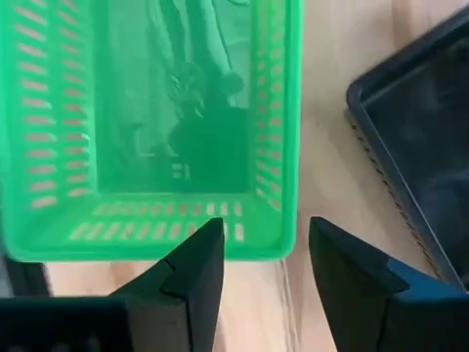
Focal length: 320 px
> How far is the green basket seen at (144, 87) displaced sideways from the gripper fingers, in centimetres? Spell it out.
left six centimetres
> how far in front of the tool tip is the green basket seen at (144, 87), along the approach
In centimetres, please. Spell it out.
eight centimetres
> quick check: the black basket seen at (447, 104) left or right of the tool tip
right
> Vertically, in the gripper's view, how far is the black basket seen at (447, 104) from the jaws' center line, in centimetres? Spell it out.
up three centimetres
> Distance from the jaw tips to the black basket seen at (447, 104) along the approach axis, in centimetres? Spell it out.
eight centimetres
